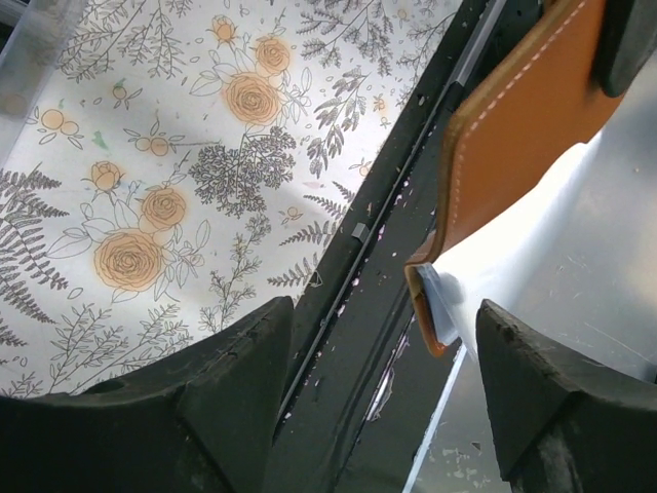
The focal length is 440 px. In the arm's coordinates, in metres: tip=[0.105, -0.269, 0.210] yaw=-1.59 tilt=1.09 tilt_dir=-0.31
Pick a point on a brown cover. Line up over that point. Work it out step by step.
Brown cover: pixel (538, 108)
Going straight down, the gripper lands at: (254, 309)
Error right in the picture: about 0.000 m
Error up in the picture: about 0.041 m
Picture right, in the arm's axes = (cos(yaw), sin(yaw)) = (cos(-1.59), sin(-1.59)) = (-0.019, -1.000)
Picture up, in the arm's axes = (-sin(yaw), cos(yaw)) = (1.000, -0.019)
Move = error right * picture right + error up * picture up = 0.000 * (-0.019, -1.000) + 0.041 * (1.000, -0.019) = (0.041, -0.001) m
Goal = tip + move = (0.105, -0.269) + (0.041, -0.001) = (0.146, -0.270) m
Distance to move = sqrt(0.041^2 + (-0.001)^2) = 0.041 m
Lined up to begin with (within 0.02 m)? 0.041 >= 0.02, so no
